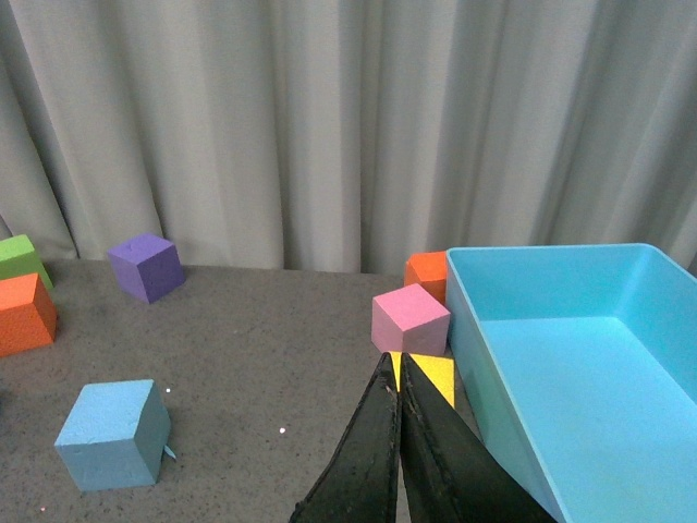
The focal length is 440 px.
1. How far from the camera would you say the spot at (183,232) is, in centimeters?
62.6 centimeters
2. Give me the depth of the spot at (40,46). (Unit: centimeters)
45.6 centimeters
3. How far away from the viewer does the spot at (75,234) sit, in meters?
0.631 meters
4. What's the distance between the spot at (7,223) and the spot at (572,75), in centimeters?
75.4 centimeters
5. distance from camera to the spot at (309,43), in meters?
0.471 meters
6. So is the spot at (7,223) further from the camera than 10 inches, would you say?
yes
